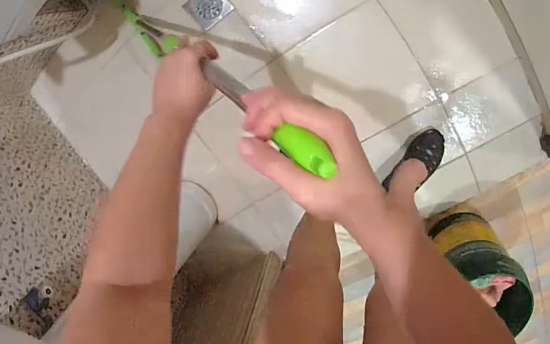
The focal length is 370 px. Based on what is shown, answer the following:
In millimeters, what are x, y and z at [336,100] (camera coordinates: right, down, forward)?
(156, -184, 924)

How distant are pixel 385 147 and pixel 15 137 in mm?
1059

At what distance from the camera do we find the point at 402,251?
255 mm

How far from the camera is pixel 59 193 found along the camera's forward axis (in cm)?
98.2

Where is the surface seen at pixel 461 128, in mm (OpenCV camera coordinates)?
(489, -135, 891)

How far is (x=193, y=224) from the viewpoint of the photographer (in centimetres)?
101.9

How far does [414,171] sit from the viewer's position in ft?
2.993

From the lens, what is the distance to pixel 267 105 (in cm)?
28.6

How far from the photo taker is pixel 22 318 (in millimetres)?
680

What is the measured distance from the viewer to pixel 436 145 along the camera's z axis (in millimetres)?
910

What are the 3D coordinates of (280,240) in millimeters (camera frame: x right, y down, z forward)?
(17, 210, 1128)

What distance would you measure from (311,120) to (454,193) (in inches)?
34.32

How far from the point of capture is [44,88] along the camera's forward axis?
1.048m

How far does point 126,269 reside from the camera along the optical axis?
279mm
